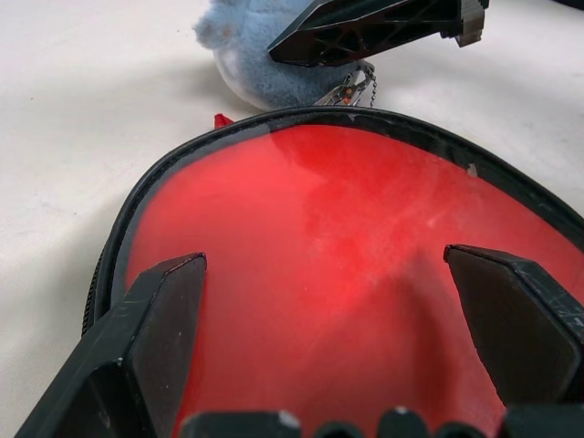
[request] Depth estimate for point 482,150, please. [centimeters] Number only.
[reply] 14.6
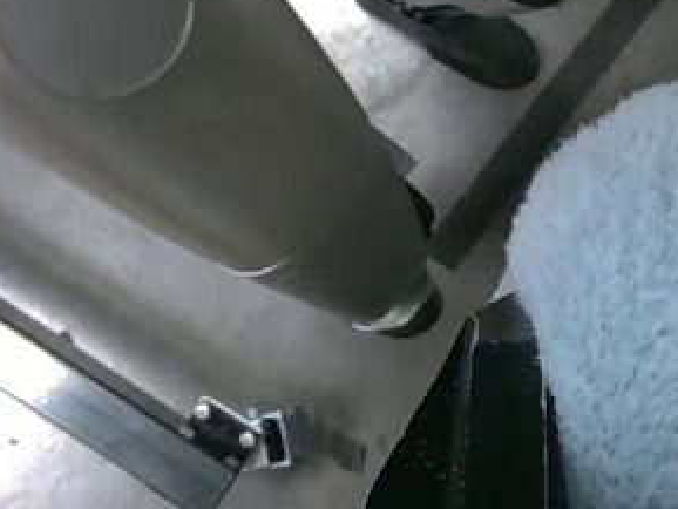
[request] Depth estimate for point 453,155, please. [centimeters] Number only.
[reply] 86.2
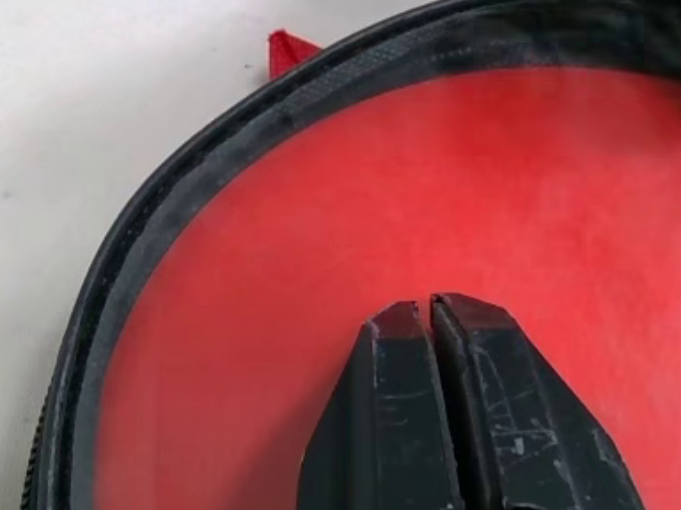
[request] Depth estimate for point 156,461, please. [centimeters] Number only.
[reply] 9.6
